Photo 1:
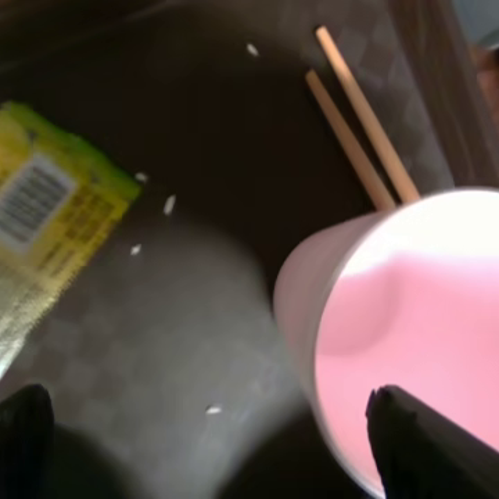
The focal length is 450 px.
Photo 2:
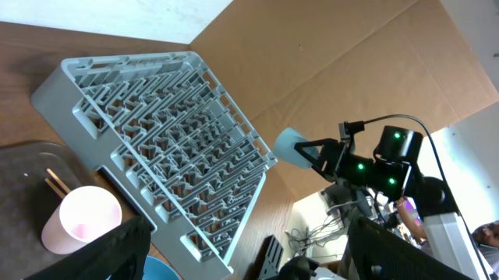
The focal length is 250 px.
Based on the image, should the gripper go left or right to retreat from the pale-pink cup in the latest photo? Right.
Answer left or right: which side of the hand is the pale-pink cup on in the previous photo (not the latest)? Right.
